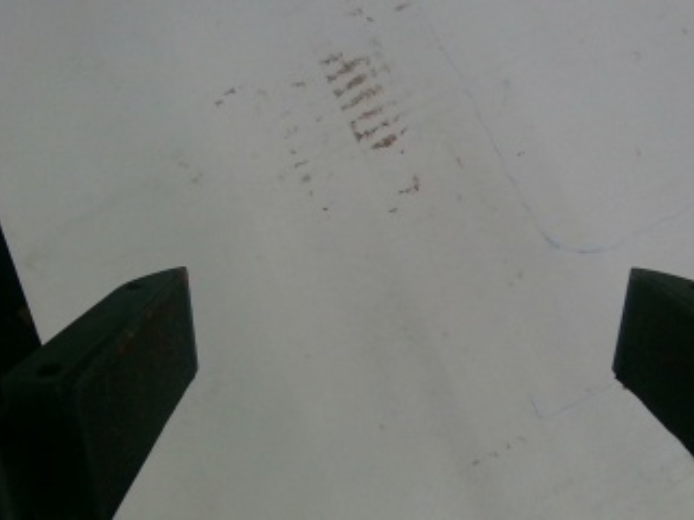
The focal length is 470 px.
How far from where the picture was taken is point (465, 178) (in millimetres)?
292

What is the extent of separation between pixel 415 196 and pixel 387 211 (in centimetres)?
2.0

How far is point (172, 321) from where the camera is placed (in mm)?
88

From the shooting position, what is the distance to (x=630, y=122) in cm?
29.6

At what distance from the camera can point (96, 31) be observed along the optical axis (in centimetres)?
31.3

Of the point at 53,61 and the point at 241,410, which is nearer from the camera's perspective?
the point at 241,410

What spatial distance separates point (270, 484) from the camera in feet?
0.88

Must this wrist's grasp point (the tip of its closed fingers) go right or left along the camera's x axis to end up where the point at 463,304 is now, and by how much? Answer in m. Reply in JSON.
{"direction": "right", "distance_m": 0.058}

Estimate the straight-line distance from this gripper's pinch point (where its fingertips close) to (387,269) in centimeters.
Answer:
17.3

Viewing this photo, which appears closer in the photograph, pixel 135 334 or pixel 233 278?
pixel 135 334

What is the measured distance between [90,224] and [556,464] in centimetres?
31.3

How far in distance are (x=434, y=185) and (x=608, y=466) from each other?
0.19 metres

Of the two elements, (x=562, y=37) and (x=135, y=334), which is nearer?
(x=135, y=334)

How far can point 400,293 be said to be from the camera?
11.13 inches

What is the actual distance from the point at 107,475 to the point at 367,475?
22.7 cm

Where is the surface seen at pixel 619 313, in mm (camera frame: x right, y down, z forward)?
(164, 32, 278)

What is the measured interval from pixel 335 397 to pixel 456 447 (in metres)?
0.07

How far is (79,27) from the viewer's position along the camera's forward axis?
31.3 cm

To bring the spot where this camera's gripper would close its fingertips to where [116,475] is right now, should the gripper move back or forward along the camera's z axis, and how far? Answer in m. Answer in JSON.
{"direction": "back", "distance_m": 0.044}

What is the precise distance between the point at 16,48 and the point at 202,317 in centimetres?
21.9

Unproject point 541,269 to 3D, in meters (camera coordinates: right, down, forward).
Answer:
(0.118, 0.006, 0.283)

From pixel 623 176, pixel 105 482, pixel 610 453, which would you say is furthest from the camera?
pixel 623 176

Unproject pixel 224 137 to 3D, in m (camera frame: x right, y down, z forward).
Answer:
(-0.077, -0.078, 0.300)

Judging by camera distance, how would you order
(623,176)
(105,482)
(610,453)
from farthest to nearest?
(623,176)
(610,453)
(105,482)

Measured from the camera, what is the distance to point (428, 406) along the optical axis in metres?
0.27

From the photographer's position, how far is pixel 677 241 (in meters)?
0.28

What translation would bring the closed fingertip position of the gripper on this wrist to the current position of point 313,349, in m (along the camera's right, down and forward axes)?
(-0.031, 0.045, 0.167)
